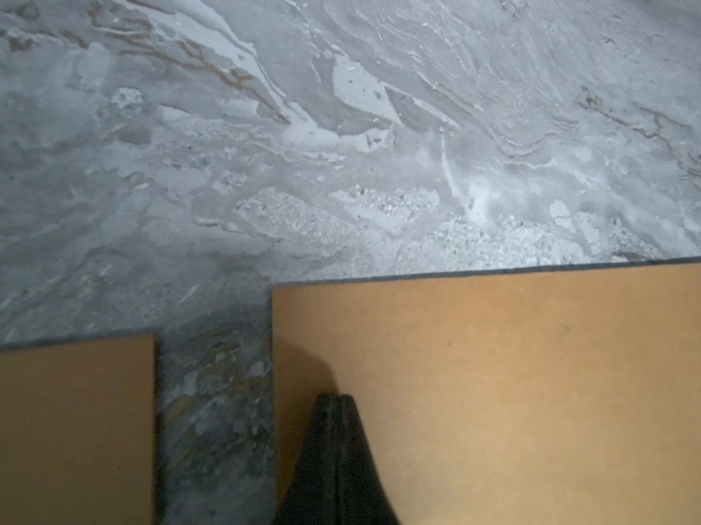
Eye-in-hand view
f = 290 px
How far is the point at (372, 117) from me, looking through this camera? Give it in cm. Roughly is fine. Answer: 11 cm
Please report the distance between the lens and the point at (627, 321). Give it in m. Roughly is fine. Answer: 0.13 m
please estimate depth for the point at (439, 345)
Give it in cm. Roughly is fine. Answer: 10 cm
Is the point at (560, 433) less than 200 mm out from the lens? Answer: yes
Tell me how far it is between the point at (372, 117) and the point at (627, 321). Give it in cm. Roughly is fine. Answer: 13 cm
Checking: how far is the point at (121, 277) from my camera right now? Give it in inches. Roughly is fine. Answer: 3 in
